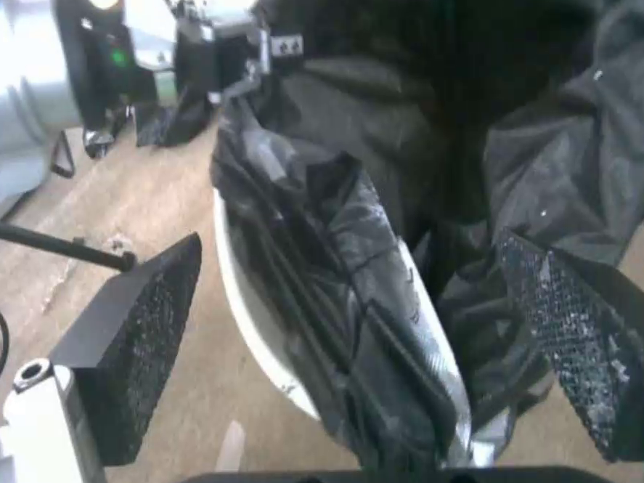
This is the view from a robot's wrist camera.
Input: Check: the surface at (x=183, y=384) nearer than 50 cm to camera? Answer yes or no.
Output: no
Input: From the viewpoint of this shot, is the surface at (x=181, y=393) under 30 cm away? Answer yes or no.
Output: no
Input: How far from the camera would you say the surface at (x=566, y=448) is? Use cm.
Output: 44.4 cm
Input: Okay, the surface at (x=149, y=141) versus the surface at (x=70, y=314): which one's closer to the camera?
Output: the surface at (x=70, y=314)
